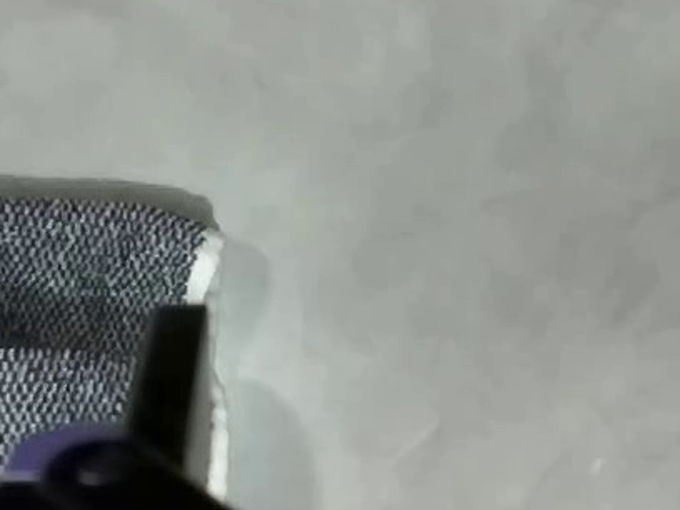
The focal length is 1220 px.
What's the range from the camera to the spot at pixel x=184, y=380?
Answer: About 0.134 m.
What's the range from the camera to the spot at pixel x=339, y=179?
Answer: About 0.448 m.
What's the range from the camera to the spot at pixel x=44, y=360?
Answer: About 0.387 m.
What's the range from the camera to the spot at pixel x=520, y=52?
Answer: About 0.452 m.
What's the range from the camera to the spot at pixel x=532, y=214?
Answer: About 0.474 m.
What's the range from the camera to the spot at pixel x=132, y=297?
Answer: About 0.423 m.
